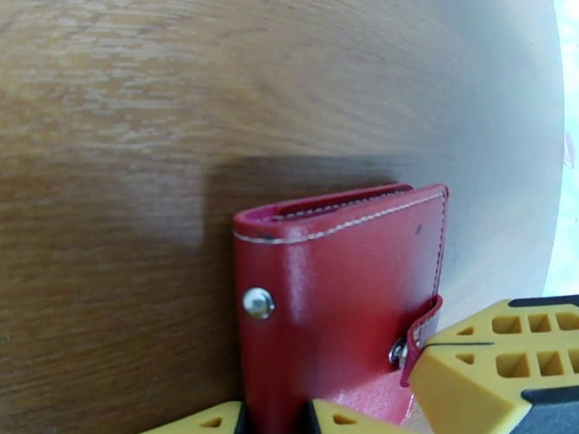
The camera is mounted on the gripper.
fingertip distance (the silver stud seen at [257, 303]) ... 4.1 cm
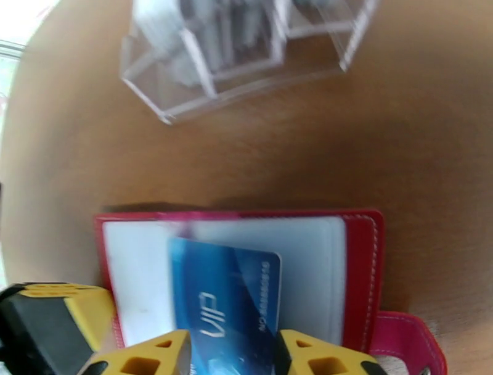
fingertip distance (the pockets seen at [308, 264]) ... 3.5 cm
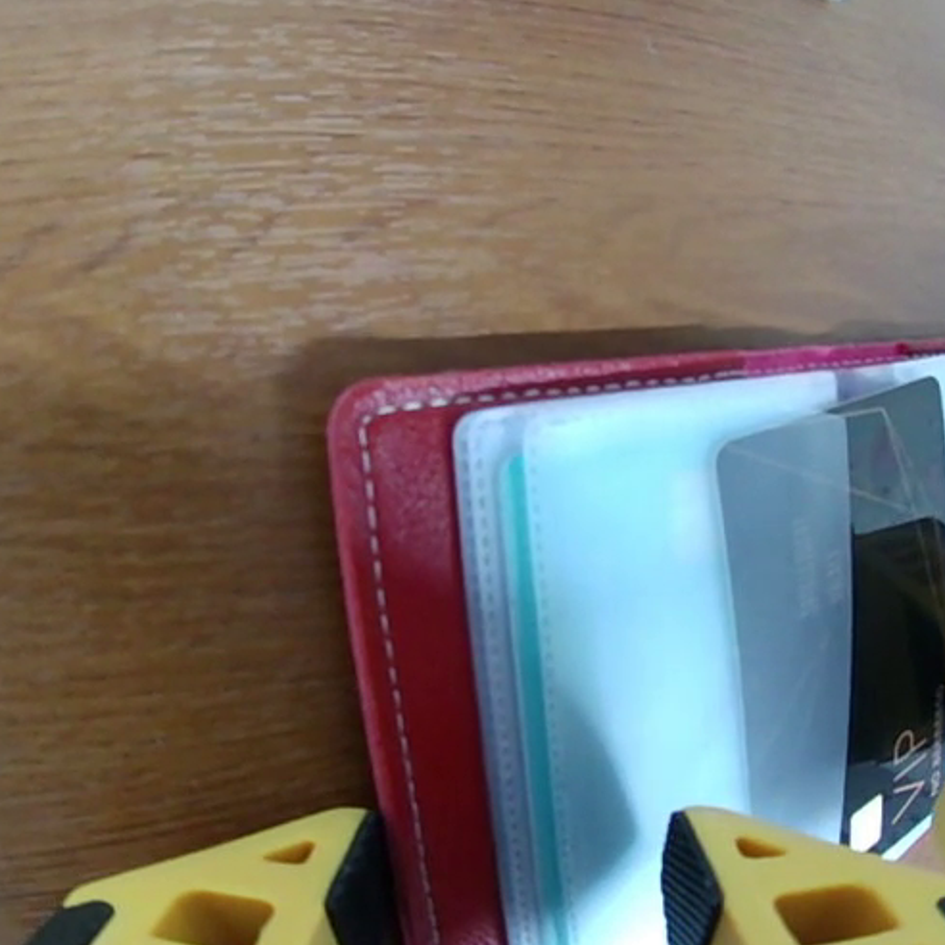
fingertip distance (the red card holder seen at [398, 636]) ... 3.3 cm
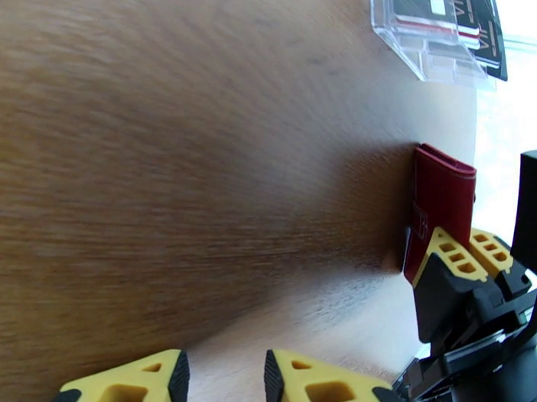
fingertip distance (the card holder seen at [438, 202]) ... 16.1 cm
